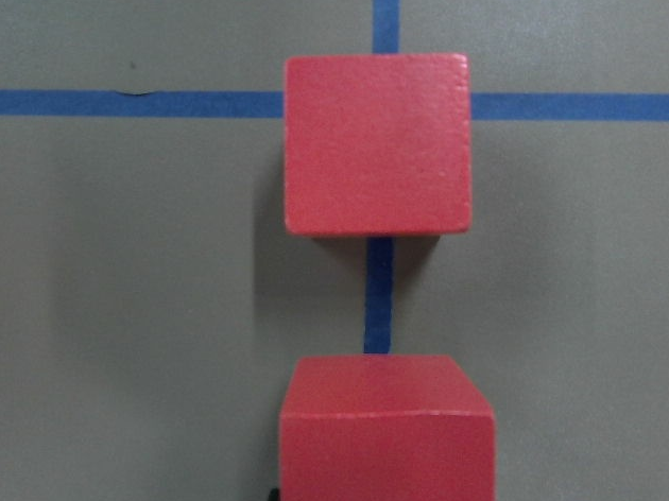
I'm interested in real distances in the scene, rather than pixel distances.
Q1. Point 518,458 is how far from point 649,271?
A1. 83 millimeters

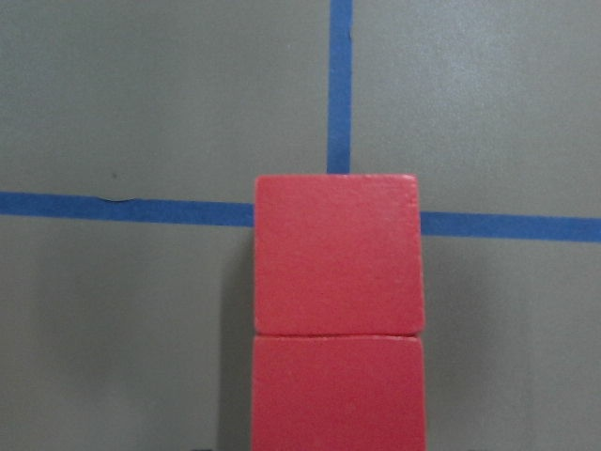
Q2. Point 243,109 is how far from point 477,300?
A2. 128 millimeters

